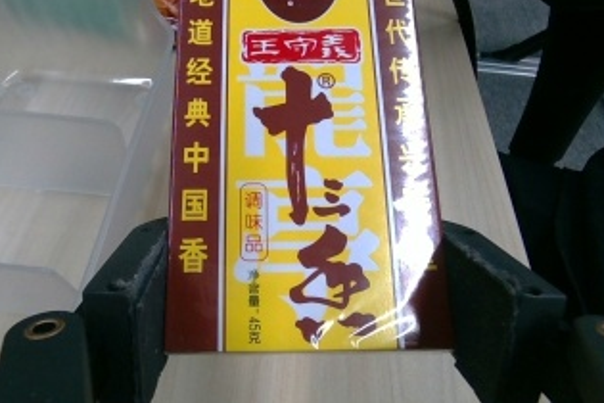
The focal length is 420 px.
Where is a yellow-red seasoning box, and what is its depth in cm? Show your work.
Location: (305, 252)
Edge pixels: (173, 170), (432, 170)
Apparent size = 432 - 173 = 259 px
True size ≈ 5.1 cm
Distance from the camera = focal length * true size / apparent size = 420 * 5.1 / 259 = 8.3 cm
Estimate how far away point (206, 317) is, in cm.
7.7
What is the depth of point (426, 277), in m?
0.078
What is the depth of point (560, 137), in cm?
47.2
